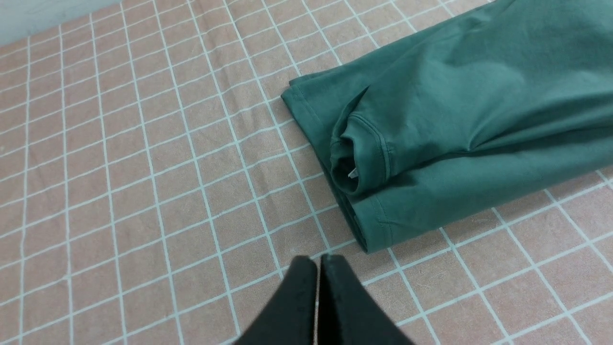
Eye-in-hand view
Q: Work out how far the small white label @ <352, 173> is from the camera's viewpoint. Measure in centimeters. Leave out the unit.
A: 37.0
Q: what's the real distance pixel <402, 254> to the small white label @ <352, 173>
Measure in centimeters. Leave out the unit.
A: 8.0
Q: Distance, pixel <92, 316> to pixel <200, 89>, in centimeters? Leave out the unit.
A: 26.9
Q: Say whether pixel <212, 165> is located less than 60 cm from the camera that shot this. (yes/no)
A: yes
